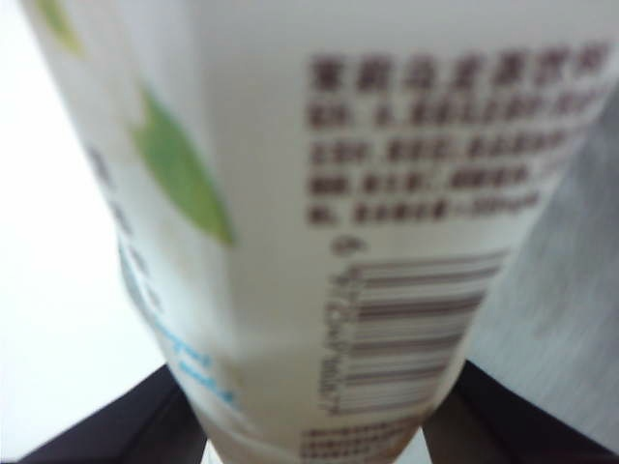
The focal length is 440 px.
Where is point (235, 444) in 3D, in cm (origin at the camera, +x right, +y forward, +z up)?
(-1.2, 6.4, -3.1)

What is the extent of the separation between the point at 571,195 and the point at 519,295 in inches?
2.27

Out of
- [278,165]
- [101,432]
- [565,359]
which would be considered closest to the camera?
[278,165]

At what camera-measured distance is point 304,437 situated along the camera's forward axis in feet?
0.17

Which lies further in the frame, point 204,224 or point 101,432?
point 101,432

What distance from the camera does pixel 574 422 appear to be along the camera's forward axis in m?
0.22

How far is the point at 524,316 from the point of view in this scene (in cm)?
22.8

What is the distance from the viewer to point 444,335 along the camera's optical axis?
0.170 ft

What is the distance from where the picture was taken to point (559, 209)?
20.3 cm

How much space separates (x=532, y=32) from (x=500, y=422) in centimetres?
6.1

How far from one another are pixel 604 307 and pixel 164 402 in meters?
0.20

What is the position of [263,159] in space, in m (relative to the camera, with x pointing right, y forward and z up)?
(-0.005, 0.040, 0.007)

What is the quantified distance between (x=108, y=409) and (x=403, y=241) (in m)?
0.07

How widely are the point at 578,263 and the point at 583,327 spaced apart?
3.1 cm

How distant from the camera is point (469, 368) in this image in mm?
94

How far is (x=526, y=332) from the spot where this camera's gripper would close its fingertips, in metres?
0.15

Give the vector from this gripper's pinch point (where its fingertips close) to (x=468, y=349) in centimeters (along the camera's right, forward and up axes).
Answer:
(8.8, 13.6, -3.9)

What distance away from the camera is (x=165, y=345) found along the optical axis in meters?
0.06

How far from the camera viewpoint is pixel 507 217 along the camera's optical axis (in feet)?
0.16

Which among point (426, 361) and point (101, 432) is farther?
point (101, 432)

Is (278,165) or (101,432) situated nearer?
(278,165)

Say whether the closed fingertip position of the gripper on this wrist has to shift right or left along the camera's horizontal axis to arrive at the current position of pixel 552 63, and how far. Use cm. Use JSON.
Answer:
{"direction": "right", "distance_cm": 2.3}

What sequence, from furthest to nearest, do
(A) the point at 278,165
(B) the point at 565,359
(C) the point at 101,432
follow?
(B) the point at 565,359 > (C) the point at 101,432 > (A) the point at 278,165

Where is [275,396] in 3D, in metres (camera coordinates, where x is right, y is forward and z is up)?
(-0.005, 0.050, -0.019)

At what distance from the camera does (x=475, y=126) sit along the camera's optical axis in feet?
0.14

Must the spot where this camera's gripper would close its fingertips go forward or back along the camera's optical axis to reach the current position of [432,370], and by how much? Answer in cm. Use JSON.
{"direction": "back", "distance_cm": 6.9}
